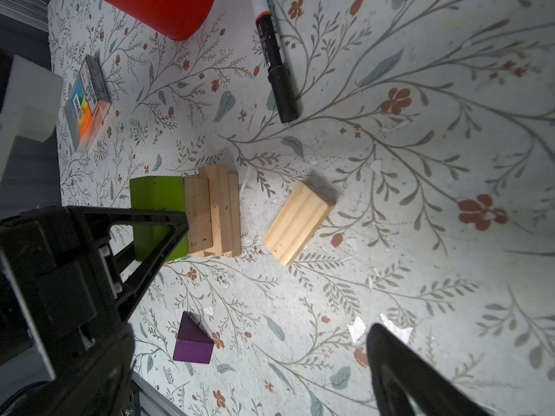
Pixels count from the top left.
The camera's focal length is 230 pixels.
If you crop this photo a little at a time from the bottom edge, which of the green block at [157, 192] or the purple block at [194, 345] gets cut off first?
the purple block
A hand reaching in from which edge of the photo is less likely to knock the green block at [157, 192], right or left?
right
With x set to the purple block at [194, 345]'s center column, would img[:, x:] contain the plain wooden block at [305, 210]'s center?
yes
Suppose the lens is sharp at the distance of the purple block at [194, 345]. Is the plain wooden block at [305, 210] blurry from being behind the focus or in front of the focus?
in front of the focus
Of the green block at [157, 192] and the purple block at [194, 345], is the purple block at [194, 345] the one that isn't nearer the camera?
yes
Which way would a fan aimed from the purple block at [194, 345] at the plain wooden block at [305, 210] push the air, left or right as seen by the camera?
right
